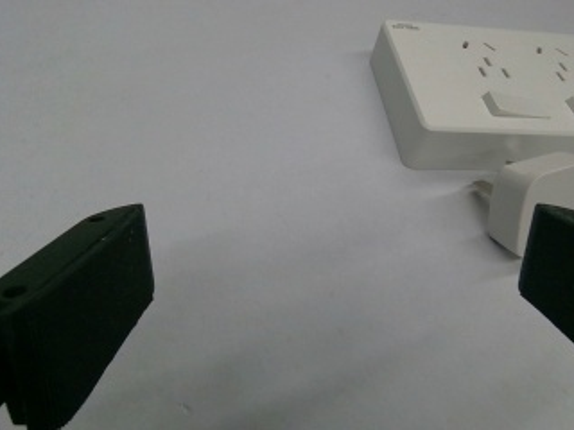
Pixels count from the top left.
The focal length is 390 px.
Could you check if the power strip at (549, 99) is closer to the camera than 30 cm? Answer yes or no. Yes
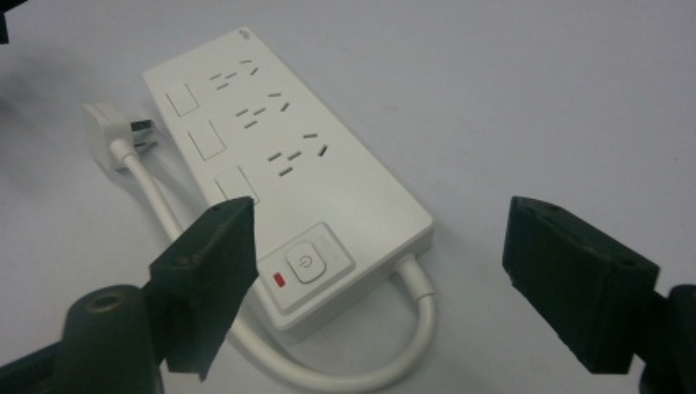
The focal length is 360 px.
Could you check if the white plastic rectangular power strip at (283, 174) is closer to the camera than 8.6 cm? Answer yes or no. No
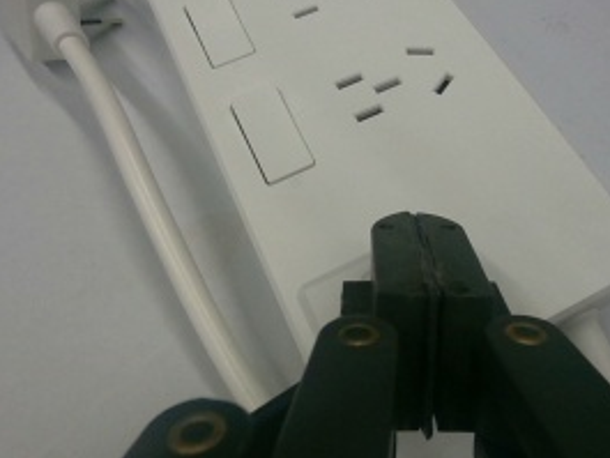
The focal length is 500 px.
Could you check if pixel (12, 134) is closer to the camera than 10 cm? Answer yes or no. No
